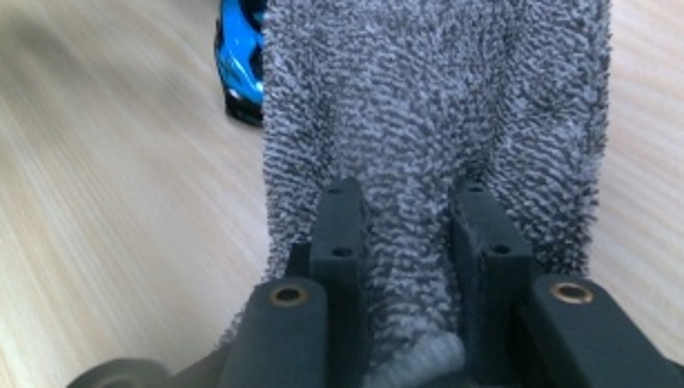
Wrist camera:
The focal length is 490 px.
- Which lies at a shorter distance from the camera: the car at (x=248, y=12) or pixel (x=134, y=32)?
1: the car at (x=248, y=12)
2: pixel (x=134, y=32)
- 1
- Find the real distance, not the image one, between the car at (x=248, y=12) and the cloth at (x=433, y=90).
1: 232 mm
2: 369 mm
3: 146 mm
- 3
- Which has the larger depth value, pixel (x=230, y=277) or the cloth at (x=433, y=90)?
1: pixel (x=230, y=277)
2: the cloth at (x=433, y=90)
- 1
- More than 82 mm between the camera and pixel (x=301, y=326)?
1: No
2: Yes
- 1
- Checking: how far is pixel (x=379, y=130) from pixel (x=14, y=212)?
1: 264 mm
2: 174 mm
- 2
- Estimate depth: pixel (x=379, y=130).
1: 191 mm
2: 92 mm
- 2
